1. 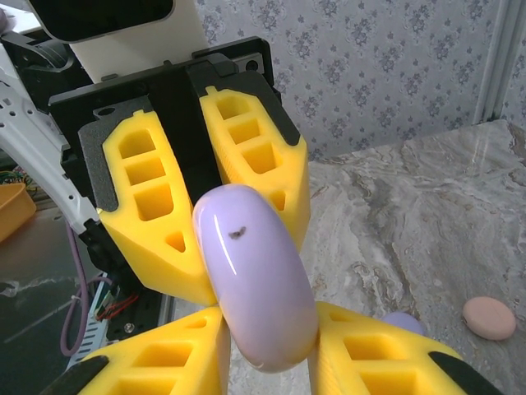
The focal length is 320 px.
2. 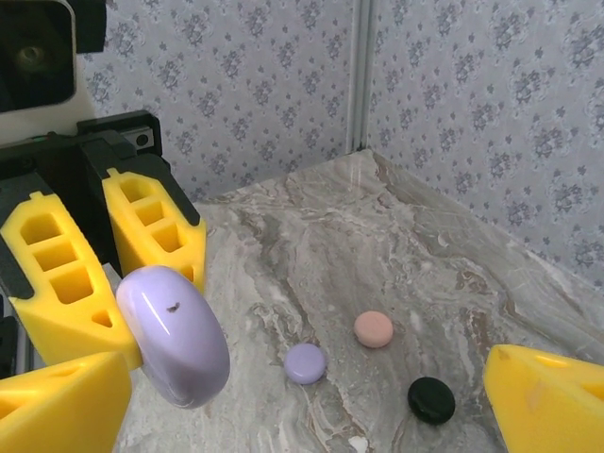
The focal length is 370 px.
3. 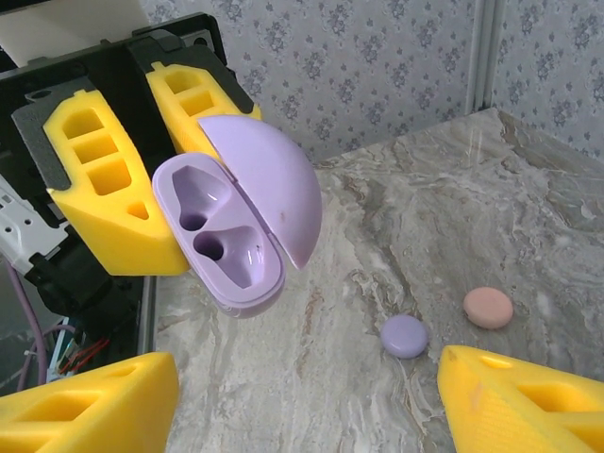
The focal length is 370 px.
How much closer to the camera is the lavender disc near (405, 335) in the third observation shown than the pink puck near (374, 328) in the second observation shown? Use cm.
7.4 centimeters

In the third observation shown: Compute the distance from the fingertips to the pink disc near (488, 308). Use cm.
36.6 centimeters

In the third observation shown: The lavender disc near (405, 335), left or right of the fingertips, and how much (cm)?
right by 10.6 centimeters

